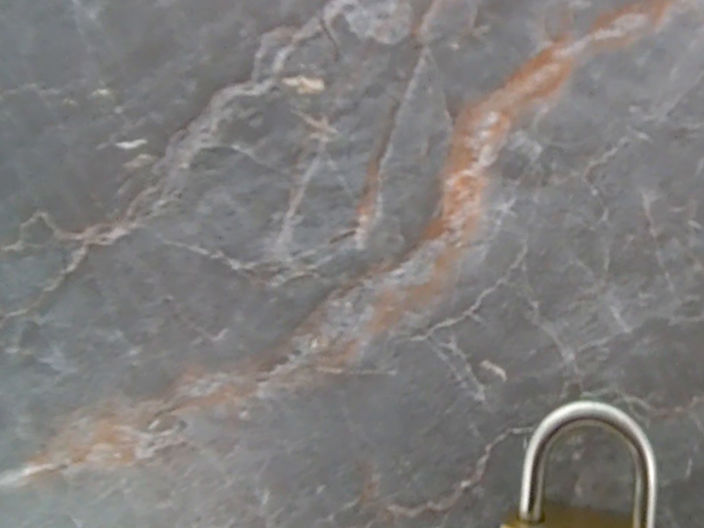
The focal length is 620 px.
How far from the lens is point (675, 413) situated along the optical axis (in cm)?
8.4

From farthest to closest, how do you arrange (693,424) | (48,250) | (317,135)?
(48,250), (317,135), (693,424)

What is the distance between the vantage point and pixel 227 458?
116 millimetres

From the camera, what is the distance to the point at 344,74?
10.2 centimetres

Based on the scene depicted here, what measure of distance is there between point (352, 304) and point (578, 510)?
48 millimetres

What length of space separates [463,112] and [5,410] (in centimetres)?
9.4

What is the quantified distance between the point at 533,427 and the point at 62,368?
8.2cm

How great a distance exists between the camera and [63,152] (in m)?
0.12

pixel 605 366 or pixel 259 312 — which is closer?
pixel 605 366

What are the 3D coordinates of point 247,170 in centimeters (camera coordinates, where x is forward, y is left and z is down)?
(11.0, 1.5, -1.4)

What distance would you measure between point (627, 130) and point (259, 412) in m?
0.07

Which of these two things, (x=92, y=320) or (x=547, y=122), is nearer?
(x=547, y=122)

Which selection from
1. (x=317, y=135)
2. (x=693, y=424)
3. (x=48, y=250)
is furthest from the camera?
(x=48, y=250)

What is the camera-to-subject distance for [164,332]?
0.390ft

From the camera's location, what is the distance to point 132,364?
0.400ft

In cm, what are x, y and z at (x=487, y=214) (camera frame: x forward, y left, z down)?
(9.4, -2.1, -0.7)

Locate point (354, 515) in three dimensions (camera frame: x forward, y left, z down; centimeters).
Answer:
(10.8, -0.2, 3.9)

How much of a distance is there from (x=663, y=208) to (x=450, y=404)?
44mm

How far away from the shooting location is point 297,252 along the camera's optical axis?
108 millimetres

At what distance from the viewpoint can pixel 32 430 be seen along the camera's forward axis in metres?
0.13

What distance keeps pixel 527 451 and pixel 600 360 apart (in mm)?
18

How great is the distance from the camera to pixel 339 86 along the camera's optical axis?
102 millimetres

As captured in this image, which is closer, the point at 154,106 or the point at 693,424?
the point at 693,424
